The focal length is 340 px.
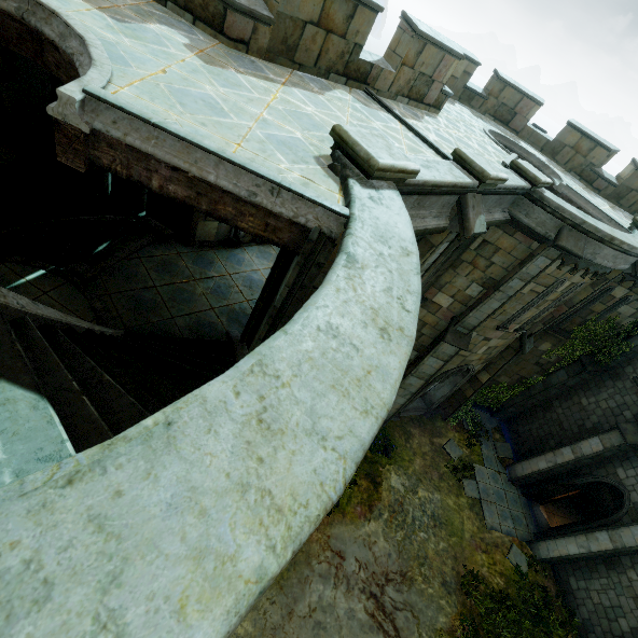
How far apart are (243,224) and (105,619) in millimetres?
3294

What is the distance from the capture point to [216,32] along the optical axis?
5.82 metres

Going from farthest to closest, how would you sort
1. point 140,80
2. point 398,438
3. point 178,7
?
point 398,438, point 178,7, point 140,80

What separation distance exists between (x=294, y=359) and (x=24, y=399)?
7.91 feet

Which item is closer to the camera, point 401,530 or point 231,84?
point 231,84

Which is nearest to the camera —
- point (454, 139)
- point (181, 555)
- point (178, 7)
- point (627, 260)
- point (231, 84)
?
point (181, 555)

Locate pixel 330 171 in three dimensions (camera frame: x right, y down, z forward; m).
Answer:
(0.14, -1.85, 4.35)

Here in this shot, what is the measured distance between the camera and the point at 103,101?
302cm

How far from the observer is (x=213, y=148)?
3.28 meters

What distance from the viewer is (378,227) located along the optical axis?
11.8 feet

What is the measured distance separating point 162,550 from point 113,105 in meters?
3.51

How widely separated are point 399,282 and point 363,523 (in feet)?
38.9

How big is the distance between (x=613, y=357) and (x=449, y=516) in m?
9.77

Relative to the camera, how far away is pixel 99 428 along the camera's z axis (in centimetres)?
308

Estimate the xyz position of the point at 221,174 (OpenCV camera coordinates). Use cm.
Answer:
(-95, -141, 335)

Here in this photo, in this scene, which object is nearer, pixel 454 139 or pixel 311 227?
pixel 311 227

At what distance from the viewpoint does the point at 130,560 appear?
3.77 feet

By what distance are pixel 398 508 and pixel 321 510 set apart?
44.4ft

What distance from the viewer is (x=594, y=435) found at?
46.7 feet

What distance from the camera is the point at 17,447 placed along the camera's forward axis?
2521mm

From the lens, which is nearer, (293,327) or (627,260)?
(293,327)

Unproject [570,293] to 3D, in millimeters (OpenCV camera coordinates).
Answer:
(8384, -845, 11776)

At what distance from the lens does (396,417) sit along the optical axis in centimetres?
1594
